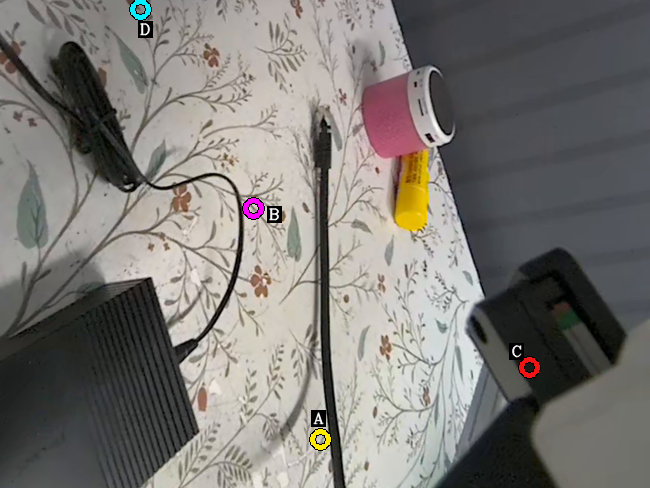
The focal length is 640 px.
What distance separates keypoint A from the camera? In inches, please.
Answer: Keypoint A sits about 15.9 inches away.
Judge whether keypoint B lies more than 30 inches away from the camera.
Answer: Nope.
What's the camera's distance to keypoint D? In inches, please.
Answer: Keypoint D sits about 12.3 inches away.
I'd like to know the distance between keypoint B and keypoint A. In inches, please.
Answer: Straight line: 5.4 inches.
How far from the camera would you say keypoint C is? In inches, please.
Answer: Estimated at 6.5 inches.
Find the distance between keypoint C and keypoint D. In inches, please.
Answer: Around 9.8 inches.
